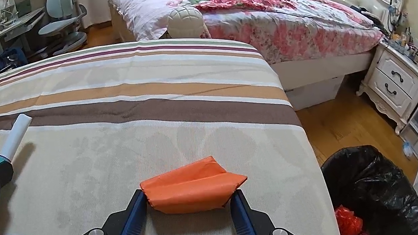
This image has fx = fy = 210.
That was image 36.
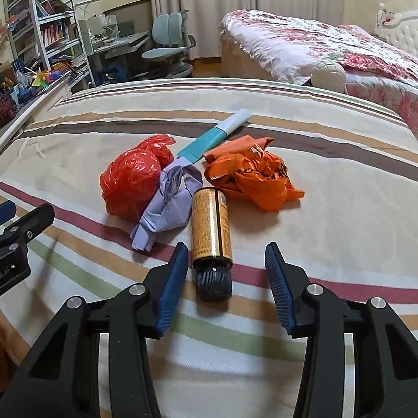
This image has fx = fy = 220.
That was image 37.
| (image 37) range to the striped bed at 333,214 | 15.3 cm |
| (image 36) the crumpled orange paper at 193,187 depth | 10.7 cm |
